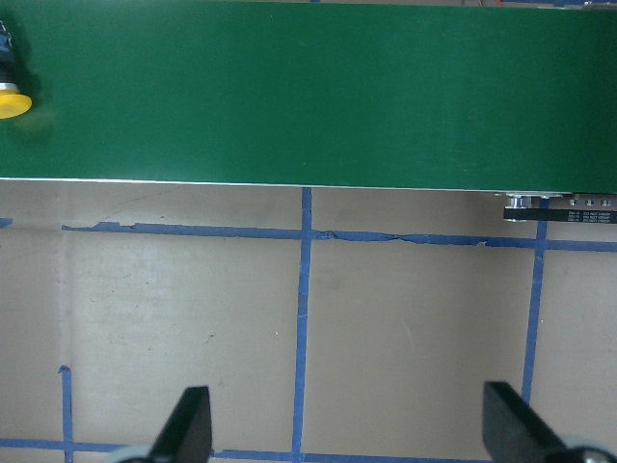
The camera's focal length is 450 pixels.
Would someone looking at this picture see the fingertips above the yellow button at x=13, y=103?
No.

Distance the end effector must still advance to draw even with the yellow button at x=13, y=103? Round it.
Still 8 inches.

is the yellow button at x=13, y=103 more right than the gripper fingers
No

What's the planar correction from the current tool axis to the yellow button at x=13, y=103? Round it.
Shift 10 inches left and 6 inches up.

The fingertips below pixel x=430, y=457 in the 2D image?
No.

